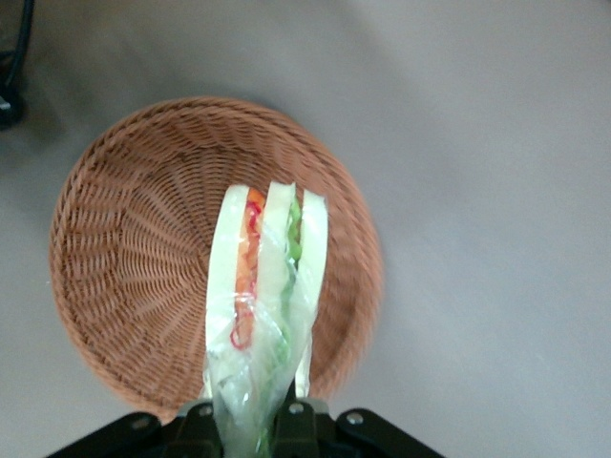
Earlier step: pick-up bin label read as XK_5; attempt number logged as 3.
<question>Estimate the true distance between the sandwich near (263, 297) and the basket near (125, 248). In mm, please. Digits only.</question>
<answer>284</answer>
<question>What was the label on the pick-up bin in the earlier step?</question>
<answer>XK_5</answer>
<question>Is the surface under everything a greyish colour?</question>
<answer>Yes, it's grey.</answer>
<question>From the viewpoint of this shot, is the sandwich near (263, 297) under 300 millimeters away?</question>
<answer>yes</answer>
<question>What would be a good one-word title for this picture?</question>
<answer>Lunch</answer>
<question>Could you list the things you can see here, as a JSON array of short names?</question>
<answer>["wrapped sandwich", "round woven basket", "black gripper", "black cable", "grey surface"]</answer>
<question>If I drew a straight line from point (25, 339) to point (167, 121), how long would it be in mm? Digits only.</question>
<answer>298</answer>
